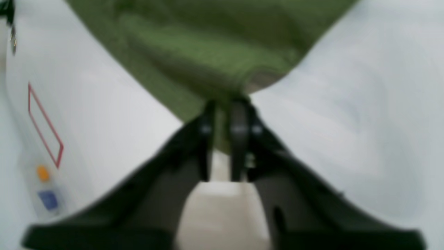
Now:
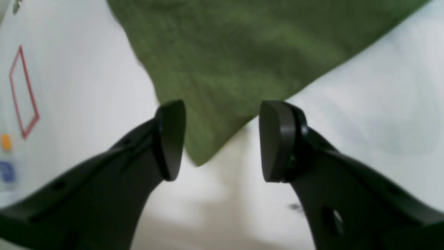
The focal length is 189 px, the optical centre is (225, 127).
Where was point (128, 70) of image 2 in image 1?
[113, 85]
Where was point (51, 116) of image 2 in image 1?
[70, 143]
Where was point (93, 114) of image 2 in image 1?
[99, 135]
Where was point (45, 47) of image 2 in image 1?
[46, 80]
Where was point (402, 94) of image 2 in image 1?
out of view
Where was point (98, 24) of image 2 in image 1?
[77, 45]
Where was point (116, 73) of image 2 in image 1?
[104, 91]
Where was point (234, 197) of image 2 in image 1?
[246, 203]
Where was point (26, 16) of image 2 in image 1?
[24, 54]
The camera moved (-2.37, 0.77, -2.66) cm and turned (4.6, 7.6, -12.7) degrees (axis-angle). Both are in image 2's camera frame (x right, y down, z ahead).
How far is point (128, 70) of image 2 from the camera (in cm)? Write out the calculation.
Match in image 1: (113, 85)
Lens distortion: small
Corrected for the turn = (113, 85) rotated by (-4.6, -7.6, 12.7) degrees = (91, 70)
Shift in x = 91 − 128 = -37 px
Pixels from centre = 91 − 225 = -134 px
Depth = (focal length × move right − pixels from centre × move ahead) / shift = (189 × (-2.37) − (-134) × (-2.66)) / (-37) = (-447.93 − 356.44) / (-37) = -804.37 / (-37) = 21.7 cm
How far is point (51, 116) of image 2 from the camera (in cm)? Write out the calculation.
Match in image 1: (70, 143)
Lens distortion: small
Corrected for the turn = (70, 143) rotated by (-4.6, -7.6, 12.7) degrees = (21, 119)
Shift in x = 21 − 51 = -30 px
Pixels from centre = 21 − 225 = -204 px
Depth = (focal length × move right − pixels from centre × move ahead) / shift = (189 × (-2.37) − (-204) × (-2.66)) / (-30) = (-447.93 − 542.64) / (-30) = -990.57 / (-30) = 33.0 cm
